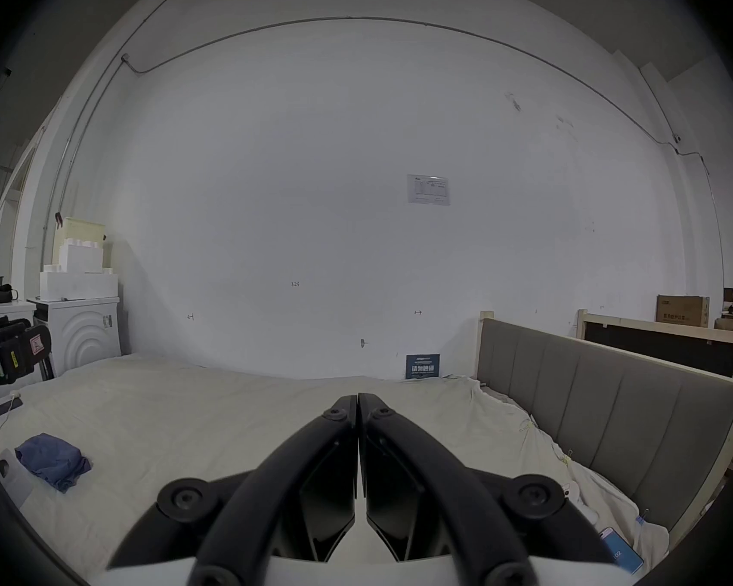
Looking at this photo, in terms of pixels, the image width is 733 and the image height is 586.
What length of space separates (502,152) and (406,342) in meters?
1.283

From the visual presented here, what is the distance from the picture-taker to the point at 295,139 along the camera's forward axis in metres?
1.162

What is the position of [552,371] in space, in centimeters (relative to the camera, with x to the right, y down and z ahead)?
(55.7, 23.6, 57.3)

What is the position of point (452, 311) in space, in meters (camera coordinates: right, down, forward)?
(0.439, 0.096, 1.203)

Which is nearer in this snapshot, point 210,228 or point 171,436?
point 171,436

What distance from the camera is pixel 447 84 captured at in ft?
3.873

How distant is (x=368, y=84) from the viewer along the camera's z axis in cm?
116.5

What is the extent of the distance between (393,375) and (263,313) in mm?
737

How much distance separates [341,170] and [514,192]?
1013 millimetres

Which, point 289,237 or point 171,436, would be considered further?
point 289,237

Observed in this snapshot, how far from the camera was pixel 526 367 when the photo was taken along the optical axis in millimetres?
707

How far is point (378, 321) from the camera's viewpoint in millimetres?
1194

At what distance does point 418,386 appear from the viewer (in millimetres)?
1038

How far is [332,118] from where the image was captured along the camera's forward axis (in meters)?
1.165

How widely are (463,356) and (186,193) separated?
1870 mm

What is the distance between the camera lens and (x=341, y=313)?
3.899ft

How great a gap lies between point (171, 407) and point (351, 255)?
1.025 m

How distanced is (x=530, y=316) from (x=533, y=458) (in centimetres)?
98.7

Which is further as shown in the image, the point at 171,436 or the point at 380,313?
the point at 380,313

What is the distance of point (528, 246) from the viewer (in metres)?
1.211

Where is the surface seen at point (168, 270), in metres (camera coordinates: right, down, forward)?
(-1.190, -0.131, 1.157)
